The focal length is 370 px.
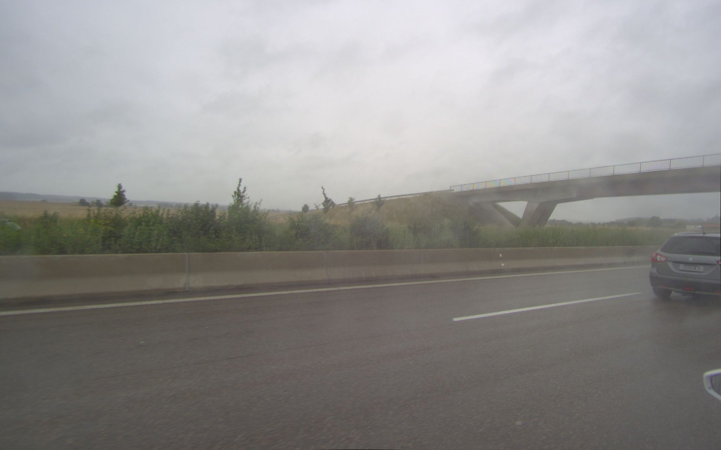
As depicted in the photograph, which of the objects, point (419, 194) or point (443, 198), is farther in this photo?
point (419, 194)

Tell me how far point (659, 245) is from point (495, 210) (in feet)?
183

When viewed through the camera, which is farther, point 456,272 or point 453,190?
point 453,190

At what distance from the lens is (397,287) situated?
8980mm

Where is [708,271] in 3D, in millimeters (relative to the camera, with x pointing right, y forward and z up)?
(6100, 6539, -742)

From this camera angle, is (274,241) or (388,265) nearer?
(274,241)

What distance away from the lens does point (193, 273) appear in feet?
28.6

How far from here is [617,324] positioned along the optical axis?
7.12m

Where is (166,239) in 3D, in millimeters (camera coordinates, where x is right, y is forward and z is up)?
(-4735, 8905, -273)

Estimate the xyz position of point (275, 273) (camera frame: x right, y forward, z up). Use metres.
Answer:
(-2.27, 9.59, -1.15)

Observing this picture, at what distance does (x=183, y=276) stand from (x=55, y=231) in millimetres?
2657

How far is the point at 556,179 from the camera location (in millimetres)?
45259

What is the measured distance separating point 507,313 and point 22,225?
10.2 meters

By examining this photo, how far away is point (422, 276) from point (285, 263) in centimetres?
474

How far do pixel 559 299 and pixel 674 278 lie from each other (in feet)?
6.31

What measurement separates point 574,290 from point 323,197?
34.4 m

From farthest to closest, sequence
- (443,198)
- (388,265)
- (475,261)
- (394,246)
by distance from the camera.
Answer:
(443,198), (475,261), (394,246), (388,265)

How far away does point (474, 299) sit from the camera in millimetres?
7748

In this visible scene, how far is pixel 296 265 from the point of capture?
32.8 ft

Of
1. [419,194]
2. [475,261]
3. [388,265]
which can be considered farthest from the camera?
[419,194]

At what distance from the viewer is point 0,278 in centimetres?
702

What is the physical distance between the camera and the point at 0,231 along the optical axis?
7.37 metres

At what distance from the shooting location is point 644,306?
6.95 meters
